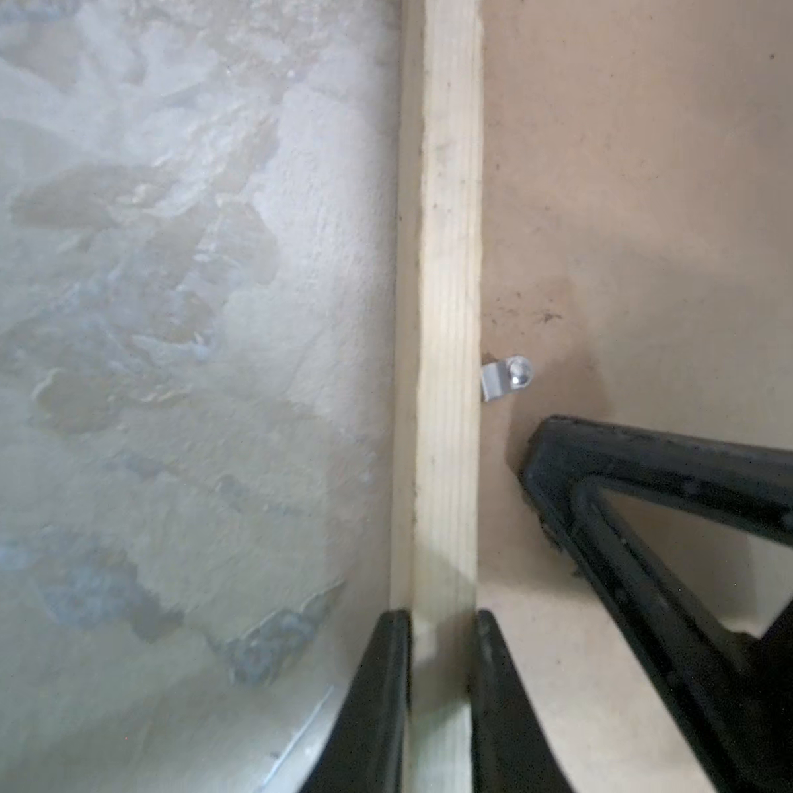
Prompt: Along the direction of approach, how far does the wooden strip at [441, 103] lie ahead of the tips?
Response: 5.3 cm

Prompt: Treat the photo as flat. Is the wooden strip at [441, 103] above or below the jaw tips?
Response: above

